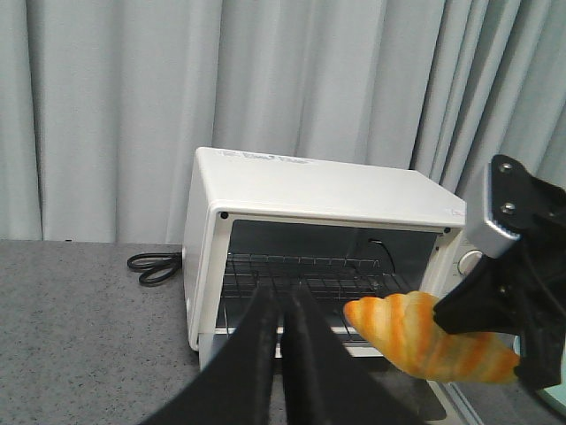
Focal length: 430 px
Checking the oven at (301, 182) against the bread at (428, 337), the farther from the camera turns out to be the oven.
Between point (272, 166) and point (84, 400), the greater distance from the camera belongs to point (272, 166).
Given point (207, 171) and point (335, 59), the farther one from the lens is point (335, 59).
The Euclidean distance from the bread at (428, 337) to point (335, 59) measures 49.4 cm.
